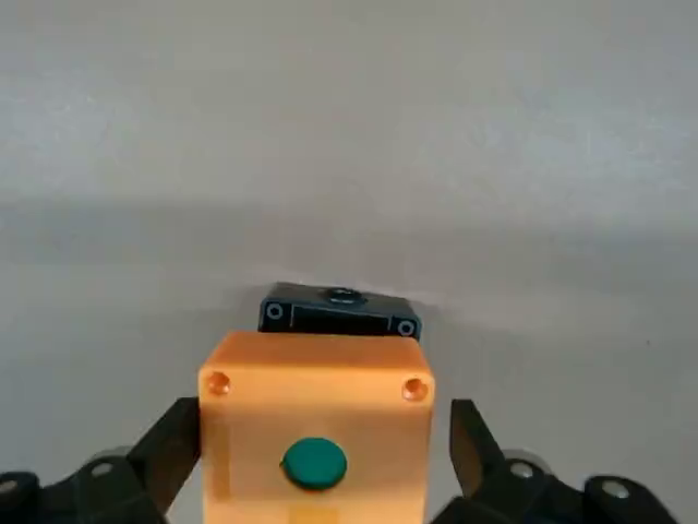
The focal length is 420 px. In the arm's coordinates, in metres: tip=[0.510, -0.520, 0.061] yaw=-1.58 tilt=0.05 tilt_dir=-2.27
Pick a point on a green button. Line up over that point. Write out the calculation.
Green button: at (315, 464)
Spot straight below the gripper: (328, 405)
Error right in the picture ~ -0.004 m
Error up in the picture ~ -0.008 m
Picture right, in the arm's axes = (cos(yaw), sin(yaw)) = (cos(-1.58), sin(-1.58)) = (-0.009, -1.000)
Picture up, in the arm's axes = (-sin(yaw), cos(yaw)) = (1.000, -0.009)
Move = error right * picture right + error up * picture up = -0.004 * (-0.009, -1.000) + (-0.008) * (1.000, -0.009) = (-0.008, 0.004) m
Goal = tip + move = (0.510, -0.520) + (-0.008, 0.004) = (0.502, -0.516) m
Distance to move = sqrt((-0.008)**2 + 0.004**2) = 0.009 m
Lined up to begin with (within 0.02 m)? 0.009 < 0.02, so yes
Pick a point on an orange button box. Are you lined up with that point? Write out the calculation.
Orange button box: at (317, 430)
Spot straight below the gripper: (328, 405)
Error right in the picture ~ -0.003 m
Error up in the picture ~ 0.003 m
Picture right, in the arm's axes = (cos(yaw), sin(yaw)) = (cos(-1.58), sin(-1.58)) = (-0.009, -1.000)
Picture up, in the arm's axes = (-sin(yaw), cos(yaw)) = (1.000, -0.009)
Move = error right * picture right + error up * picture up = -0.003 * (-0.009, -1.000) + 0.003 * (1.000, -0.009) = (0.003, 0.003) m
Goal = tip + move = (0.510, -0.520) + (0.003, 0.003) = (0.513, -0.517) m
Distance to move = sqrt(0.003**2 + 0.003**2) = 0.004 m
Lined up (within 0.02 m)? 0.004 < 0.02, so yes
